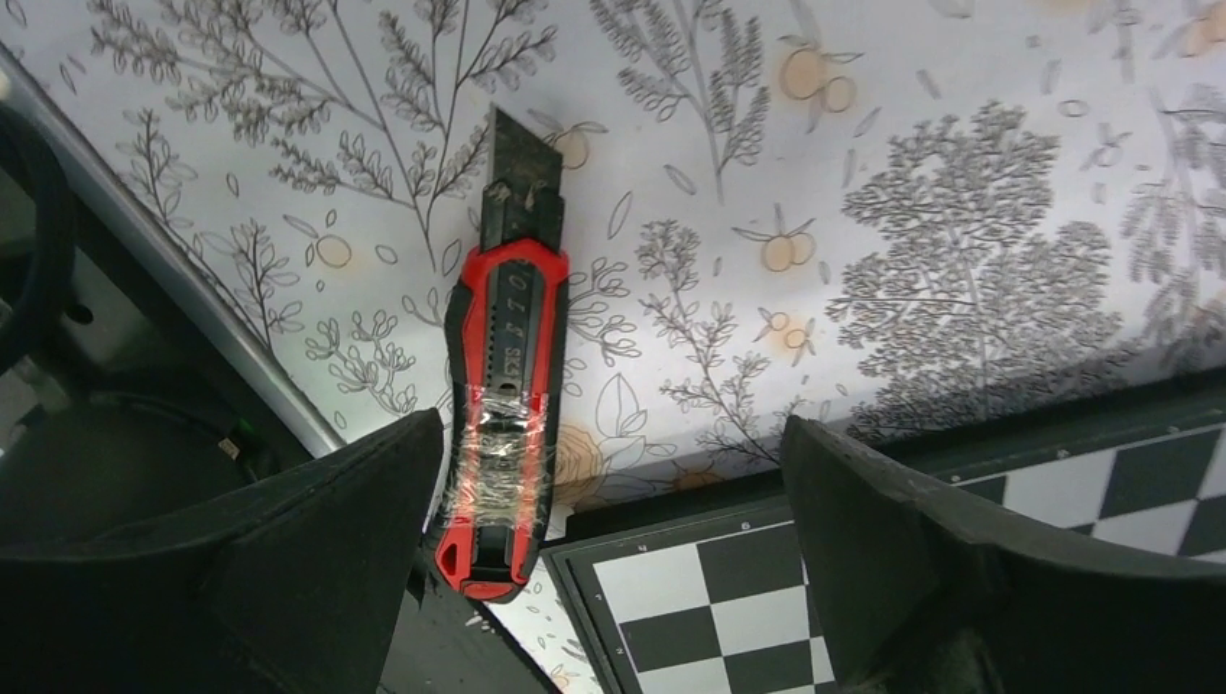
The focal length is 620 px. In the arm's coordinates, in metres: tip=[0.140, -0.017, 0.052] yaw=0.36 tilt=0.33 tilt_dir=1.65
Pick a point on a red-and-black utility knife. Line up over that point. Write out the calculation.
Red-and-black utility knife: at (503, 324)
Spot straight below the gripper: (594, 334)
Offset right in the image: about -0.024 m
Offset up in the image: about 0.015 m
Image right, in the arm's axes = (cos(yaw), sin(yaw)) = (cos(0.36), sin(0.36)) = (0.936, 0.352)
Image up, in the arm's axes = (-sin(yaw), cos(yaw)) = (-0.352, 0.936)
Move = offset right * image right + offset up * image up = -0.024 * (0.936, 0.352) + 0.015 * (-0.352, 0.936) = (-0.028, 0.006) m
Target = tip + move = (0.140, -0.017) + (-0.028, 0.006) = (0.112, -0.011) m
Distance to move = sqrt((-0.028)^2 + 0.006^2) = 0.029 m
Lined up before the move (within 0.02 m)? 0.029 >= 0.02, so no
